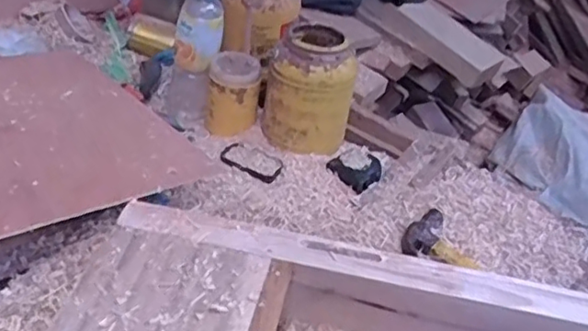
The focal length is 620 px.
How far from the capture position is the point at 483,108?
1.817 m

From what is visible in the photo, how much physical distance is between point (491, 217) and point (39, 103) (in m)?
0.726

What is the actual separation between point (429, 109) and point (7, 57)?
3.662 ft

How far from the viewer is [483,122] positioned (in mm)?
1784

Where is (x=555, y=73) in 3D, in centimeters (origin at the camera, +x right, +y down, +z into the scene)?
(84.9, -30.0, 200.9)

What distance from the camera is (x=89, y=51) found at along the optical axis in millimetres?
1127

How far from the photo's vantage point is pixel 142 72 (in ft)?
3.788

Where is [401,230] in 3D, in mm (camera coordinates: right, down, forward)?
(164, 99, 945)

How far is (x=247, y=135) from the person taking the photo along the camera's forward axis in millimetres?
1081

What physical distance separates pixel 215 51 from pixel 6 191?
42.7cm

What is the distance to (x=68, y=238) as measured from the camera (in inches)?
32.24

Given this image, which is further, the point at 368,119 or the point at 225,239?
the point at 368,119

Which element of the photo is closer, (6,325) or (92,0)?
(6,325)

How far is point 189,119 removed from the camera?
44.10 inches

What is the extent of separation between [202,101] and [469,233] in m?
0.519

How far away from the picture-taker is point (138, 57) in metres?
1.163

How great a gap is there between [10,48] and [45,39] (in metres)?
0.073

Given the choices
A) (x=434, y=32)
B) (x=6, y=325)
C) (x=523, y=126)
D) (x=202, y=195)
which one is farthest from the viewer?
(x=523, y=126)

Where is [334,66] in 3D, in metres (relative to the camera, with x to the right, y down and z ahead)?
(0.065, -0.156, 0.977)

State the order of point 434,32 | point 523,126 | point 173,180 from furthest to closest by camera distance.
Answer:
point 523,126 > point 434,32 > point 173,180

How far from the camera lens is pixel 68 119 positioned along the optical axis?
0.905 m

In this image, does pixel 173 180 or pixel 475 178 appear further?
pixel 475 178

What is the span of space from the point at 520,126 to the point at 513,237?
641mm
